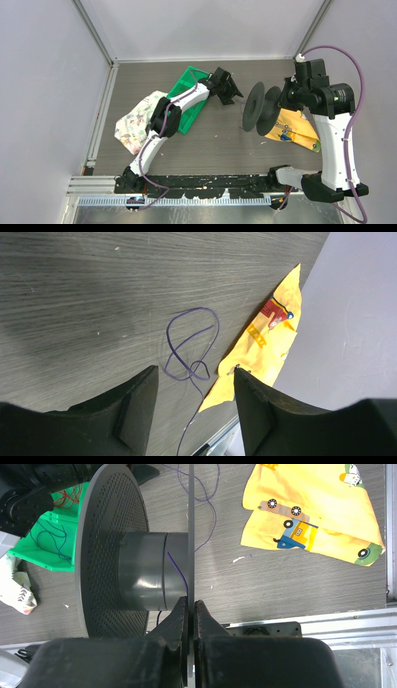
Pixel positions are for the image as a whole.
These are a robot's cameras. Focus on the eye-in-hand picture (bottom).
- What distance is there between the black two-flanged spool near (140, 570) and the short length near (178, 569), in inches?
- 1.2in
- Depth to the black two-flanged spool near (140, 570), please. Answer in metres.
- 0.162m
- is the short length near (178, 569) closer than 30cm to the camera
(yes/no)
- Yes
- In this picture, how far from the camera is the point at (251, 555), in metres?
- 0.447m
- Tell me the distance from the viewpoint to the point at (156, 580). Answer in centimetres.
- 16.3cm
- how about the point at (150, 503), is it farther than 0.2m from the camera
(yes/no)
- Yes
